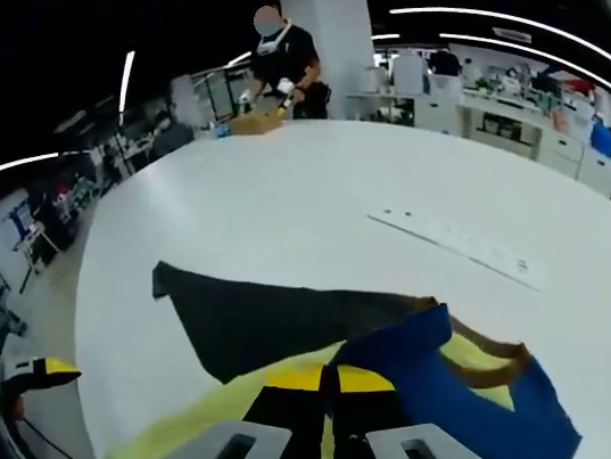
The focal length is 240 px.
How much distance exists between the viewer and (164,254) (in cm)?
41.4

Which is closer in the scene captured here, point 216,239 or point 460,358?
point 460,358

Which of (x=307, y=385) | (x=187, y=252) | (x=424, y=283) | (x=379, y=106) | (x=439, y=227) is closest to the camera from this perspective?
(x=307, y=385)

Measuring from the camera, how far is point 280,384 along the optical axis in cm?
8.1

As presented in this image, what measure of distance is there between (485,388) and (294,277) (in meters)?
0.258

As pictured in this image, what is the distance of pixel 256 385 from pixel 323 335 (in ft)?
0.283

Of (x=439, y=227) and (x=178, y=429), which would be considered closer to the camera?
(x=178, y=429)

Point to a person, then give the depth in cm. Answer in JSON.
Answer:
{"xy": [285, 56], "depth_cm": 119.5}

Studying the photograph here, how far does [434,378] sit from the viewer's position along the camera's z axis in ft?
0.463

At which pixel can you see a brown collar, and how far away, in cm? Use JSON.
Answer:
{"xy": [493, 344], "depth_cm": 16.8}

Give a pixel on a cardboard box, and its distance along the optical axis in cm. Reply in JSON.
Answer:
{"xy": [250, 122], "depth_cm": 106.8}

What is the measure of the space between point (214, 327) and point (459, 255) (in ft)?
1.084

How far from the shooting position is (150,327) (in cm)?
27.2

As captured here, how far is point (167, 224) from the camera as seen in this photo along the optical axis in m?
0.515

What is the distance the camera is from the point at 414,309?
9.01 inches

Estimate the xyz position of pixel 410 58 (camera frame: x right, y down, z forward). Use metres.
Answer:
(0.891, -1.582, 1.629)

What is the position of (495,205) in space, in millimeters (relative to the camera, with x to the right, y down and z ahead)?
(352, -54, 347)

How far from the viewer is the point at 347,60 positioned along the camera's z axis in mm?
2268

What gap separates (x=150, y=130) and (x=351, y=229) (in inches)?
220.68

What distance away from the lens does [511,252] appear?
0.841 feet

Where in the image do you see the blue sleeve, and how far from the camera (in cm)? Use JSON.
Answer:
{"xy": [450, 403], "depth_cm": 12.1}
